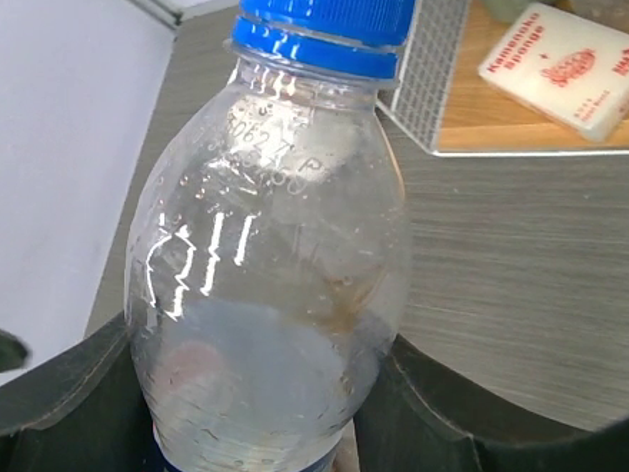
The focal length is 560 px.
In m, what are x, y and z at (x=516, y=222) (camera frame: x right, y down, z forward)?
(0.158, -0.011, 0.456)

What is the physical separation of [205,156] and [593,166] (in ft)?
1.35

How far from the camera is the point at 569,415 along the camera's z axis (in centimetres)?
39.4

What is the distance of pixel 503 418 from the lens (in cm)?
7.5

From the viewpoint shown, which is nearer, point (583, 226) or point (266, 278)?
point (266, 278)

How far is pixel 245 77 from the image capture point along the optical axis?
0.10m

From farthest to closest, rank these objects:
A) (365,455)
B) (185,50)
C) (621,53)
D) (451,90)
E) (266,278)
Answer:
1. (185,50)
2. (451,90)
3. (621,53)
4. (365,455)
5. (266,278)

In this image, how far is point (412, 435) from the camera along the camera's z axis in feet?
0.28

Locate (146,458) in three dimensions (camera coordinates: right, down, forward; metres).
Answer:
(-0.037, 0.049, 0.119)

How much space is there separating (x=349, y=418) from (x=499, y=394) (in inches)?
13.73

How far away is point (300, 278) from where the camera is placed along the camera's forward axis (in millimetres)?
89

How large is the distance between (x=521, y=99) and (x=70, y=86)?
64.5 centimetres

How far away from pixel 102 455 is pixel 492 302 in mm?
398

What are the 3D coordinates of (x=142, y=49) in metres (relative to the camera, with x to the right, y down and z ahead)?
(-0.280, -0.303, 0.892)

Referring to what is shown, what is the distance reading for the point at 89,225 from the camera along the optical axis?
0.85m

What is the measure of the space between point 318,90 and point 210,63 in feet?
2.43

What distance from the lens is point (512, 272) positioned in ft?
1.47

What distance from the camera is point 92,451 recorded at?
87 mm

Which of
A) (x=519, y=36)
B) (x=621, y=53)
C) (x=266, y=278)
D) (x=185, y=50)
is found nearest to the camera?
(x=266, y=278)

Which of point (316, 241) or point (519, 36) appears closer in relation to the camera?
point (316, 241)

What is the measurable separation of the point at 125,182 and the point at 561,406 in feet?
2.35

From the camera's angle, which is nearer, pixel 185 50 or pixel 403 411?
pixel 403 411

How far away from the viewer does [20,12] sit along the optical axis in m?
0.74
